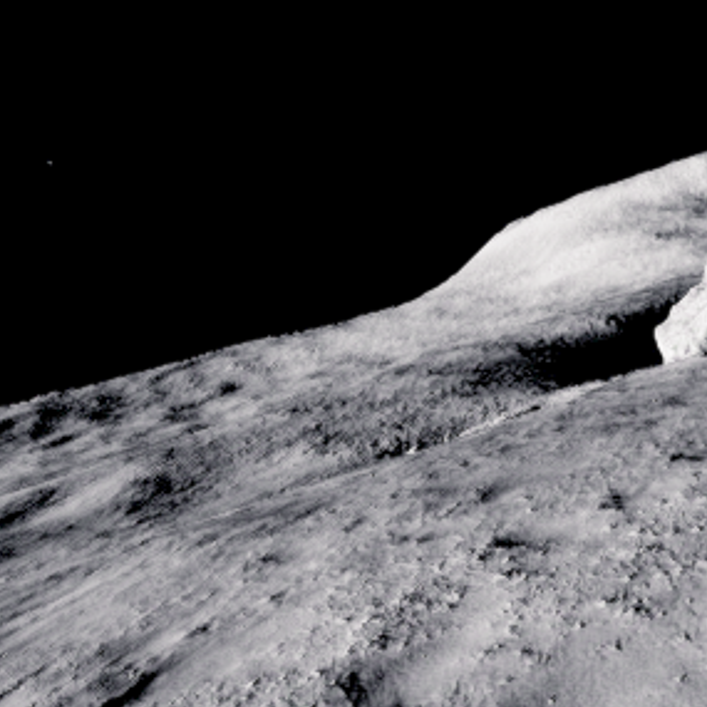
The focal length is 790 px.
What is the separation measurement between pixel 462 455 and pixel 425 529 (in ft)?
17.1

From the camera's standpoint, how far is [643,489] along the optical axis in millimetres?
6842

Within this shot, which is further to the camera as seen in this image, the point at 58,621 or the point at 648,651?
the point at 58,621

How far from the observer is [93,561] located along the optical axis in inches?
680

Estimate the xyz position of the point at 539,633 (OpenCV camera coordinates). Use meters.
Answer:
(1.12, 1.63, 4.64)

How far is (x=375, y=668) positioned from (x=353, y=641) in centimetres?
70

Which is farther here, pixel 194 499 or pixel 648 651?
pixel 194 499

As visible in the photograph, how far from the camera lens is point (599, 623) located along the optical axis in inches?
175

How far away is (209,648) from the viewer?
7.17 m

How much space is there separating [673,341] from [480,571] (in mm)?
27854

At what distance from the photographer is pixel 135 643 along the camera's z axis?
8399 millimetres

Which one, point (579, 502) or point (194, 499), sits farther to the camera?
point (194, 499)

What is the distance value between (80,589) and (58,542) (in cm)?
7087

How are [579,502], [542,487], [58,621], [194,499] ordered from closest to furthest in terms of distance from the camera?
[579,502]
[542,487]
[58,621]
[194,499]

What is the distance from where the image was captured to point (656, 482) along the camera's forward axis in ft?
22.8

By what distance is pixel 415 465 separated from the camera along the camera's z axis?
14.4 m

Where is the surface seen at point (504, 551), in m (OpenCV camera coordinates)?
(1.30, 1.62, 6.54)

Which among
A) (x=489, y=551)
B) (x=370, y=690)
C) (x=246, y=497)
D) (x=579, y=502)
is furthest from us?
(x=246, y=497)

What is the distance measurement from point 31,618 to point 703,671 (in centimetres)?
1071

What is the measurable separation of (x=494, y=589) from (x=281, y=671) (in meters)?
1.55

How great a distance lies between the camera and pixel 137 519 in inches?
3187

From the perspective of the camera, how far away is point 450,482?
10.8 meters

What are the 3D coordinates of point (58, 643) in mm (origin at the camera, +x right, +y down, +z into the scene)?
(-3002, 3094, 9775)
